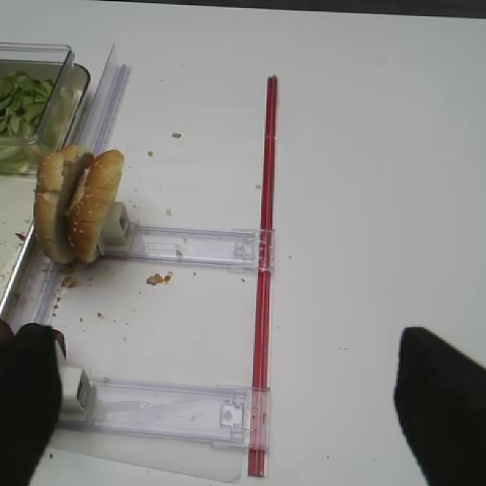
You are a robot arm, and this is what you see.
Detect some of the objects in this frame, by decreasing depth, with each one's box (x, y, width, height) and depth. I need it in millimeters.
clear plastic rail: [75, 45, 56, 109]; 489 mm
clear plastic rail: [101, 225, 171, 46]; 407 mm
clear plastic rail: [59, 378, 210, 72]; 327 mm
red rod: [248, 76, 29, 401]; 312 mm

